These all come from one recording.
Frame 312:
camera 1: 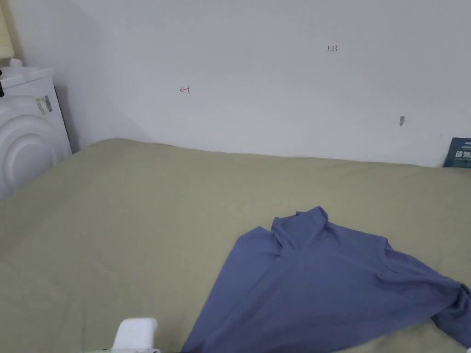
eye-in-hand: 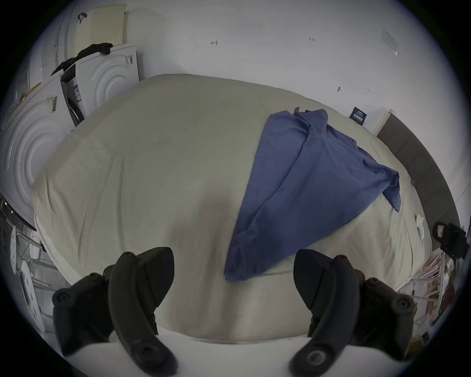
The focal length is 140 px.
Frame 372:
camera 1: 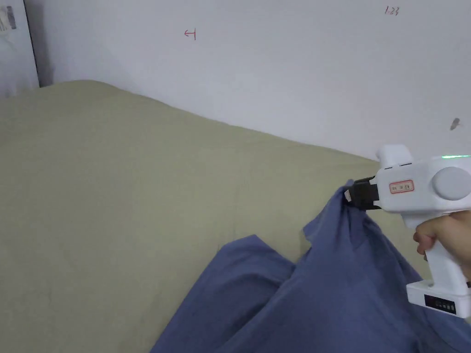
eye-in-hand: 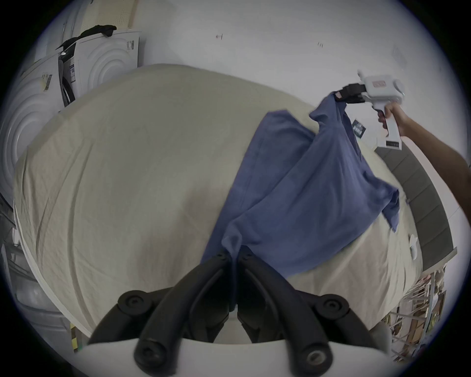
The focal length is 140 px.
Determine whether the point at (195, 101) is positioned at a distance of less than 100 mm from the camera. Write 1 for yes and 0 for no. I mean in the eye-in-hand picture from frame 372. 0
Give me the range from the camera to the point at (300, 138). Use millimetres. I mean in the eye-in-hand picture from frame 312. By my estimate, the point at (300, 138) is 351 mm from the camera.
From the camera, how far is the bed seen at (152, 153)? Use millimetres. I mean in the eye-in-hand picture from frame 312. Relative to the camera, the bed seen at (152, 153) sits at a depth of 247 mm.
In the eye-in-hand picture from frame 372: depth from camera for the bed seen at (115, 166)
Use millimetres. By my estimate, the bed seen at (115, 166) is 144 mm from the camera.
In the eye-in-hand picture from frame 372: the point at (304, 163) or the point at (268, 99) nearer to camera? Between the point at (304, 163) and the point at (268, 99), the one that comes first in depth is the point at (304, 163).
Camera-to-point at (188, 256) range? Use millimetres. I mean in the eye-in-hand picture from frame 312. The point at (188, 256) has a depth from the camera of 157 mm.
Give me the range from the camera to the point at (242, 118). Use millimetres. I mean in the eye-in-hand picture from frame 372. Along the camera's viewing axis, the point at (242, 118) is 291 mm out.
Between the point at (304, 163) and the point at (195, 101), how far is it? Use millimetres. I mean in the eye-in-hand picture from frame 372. In the real scene, the point at (195, 101) and the point at (304, 163) are separated by 290 mm, point to point.
